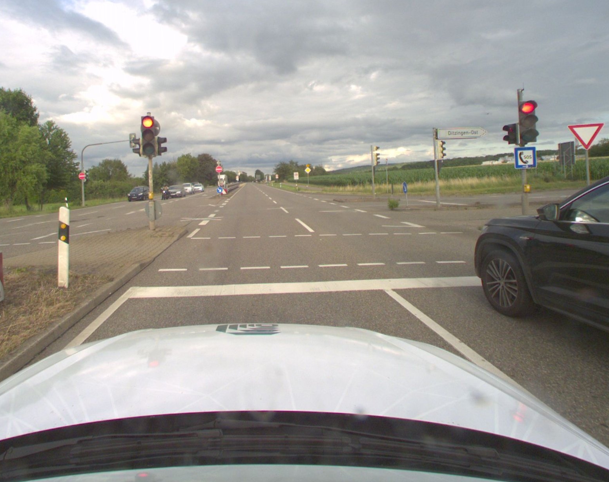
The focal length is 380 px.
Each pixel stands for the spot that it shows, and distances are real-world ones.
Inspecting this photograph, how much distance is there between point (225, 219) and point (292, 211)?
15.5 ft

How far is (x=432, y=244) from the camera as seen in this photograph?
9.42 metres

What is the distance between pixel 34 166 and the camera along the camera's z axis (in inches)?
1122

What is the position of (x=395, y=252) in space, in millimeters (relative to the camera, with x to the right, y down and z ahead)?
(1773, 190, 8305)

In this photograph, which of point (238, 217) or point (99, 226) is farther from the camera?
point (238, 217)

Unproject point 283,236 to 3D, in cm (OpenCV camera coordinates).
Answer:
(-64, -13, 1054)

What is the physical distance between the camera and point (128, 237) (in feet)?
31.8

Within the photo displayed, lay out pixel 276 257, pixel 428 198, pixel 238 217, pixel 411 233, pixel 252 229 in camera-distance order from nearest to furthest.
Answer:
pixel 276 257, pixel 411 233, pixel 252 229, pixel 238 217, pixel 428 198

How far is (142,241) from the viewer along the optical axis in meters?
9.37

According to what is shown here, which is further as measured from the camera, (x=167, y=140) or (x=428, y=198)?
(x=428, y=198)

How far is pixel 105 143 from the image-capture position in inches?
1278

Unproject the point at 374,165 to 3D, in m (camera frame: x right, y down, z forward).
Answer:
(4.71, -5.20, 27.04)

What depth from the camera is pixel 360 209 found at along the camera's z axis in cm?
1969

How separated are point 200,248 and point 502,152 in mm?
9143

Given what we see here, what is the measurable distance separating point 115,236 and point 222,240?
3006 mm

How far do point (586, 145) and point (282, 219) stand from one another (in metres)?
9.51

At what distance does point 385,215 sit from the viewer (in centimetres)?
1698

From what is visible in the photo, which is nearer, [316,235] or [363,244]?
[363,244]

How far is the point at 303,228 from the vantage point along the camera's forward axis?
39.7ft

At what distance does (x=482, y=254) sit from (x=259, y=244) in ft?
16.9

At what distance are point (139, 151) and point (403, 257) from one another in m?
7.76

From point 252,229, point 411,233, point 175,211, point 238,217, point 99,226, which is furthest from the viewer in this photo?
point 175,211

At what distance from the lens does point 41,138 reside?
3341 cm
